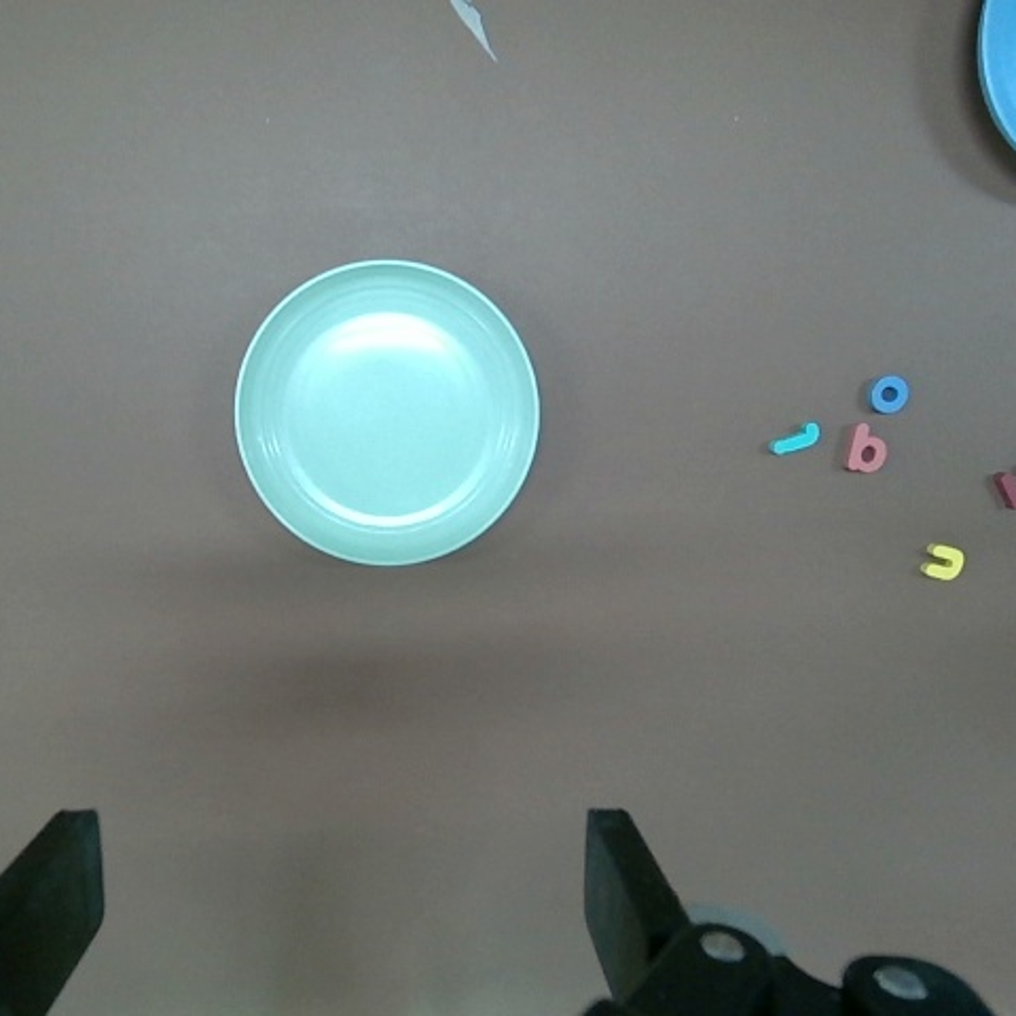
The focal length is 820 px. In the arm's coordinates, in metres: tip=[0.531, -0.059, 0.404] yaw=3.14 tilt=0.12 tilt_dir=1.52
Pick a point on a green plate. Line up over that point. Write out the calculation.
Green plate: pixel (384, 386)
Spot straight below the gripper: (385, 486)
Error right in the image ≈ 0.000 m
Error up in the image ≈ 0.067 m
Image right, in the arm's axes = (cos(yaw), sin(yaw)) = (cos(3.14), sin(3.14)) = (-1.000, 0.002)
Image up, in the arm's axes = (-sin(yaw), cos(yaw)) = (-0.002, -1.000)
Move = error right × image right + error up × image up = 0.000 × (-1.000, 0.002) + 0.067 × (-0.002, -1.000) = (0.000, -0.067) m
Target = tip + move = (0.531, -0.059) + (0.000, -0.067) = (0.531, -0.126) m
Length of the move = √(0.000² + (-0.067)²) = 0.067 m
Already lined up (within 0.02 m)? 0.067 ≥ 0.02, so no
